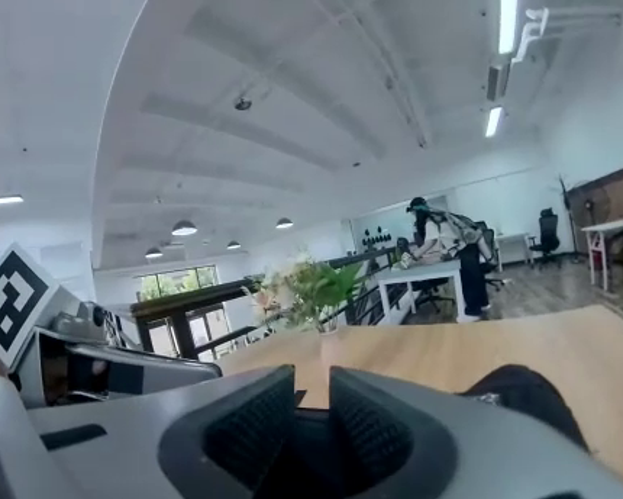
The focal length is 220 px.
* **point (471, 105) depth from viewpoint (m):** 3.33
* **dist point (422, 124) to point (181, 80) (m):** 4.38
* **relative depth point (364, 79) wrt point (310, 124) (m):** -1.00
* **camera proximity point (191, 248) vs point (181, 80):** point (181, 80)
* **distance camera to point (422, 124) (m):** 4.02
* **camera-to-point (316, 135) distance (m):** 4.22
